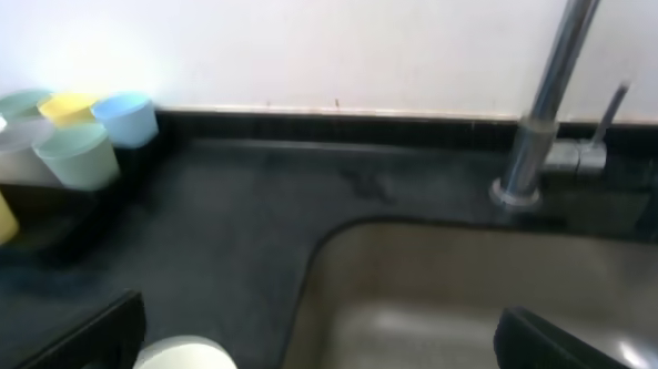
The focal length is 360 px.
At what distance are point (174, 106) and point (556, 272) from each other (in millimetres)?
539

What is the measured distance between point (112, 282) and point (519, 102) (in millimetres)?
521

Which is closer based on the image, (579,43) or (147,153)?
(579,43)

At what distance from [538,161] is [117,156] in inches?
20.10

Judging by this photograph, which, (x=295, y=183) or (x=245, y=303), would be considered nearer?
(x=245, y=303)

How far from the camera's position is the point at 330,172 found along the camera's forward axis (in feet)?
1.598

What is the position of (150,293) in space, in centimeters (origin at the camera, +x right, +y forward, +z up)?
(-17.7, 35.3, -10.8)

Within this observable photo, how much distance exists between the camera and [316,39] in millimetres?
459

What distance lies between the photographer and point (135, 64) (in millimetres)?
519

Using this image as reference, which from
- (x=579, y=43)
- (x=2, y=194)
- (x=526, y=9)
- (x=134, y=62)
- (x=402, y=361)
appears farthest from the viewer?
(x=134, y=62)

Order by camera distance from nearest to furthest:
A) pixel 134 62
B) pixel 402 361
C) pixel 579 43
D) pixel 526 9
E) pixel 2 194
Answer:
pixel 402 361
pixel 579 43
pixel 526 9
pixel 2 194
pixel 134 62

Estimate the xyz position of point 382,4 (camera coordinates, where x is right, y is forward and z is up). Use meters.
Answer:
(0.061, 0.423, 0.207)

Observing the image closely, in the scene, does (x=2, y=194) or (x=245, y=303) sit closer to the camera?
(x=245, y=303)

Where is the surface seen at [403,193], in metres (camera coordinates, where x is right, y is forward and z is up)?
(0.091, 0.448, -0.011)

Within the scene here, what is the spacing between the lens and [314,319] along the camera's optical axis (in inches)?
12.84

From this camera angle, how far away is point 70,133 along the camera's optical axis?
1.451ft

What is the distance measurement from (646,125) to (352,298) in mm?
421

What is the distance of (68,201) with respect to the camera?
0.419m

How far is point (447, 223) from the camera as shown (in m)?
0.404

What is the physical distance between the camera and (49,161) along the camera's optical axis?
39.9 cm

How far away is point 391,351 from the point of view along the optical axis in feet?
0.985

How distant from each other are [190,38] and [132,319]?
1.560 ft

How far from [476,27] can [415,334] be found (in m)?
0.343
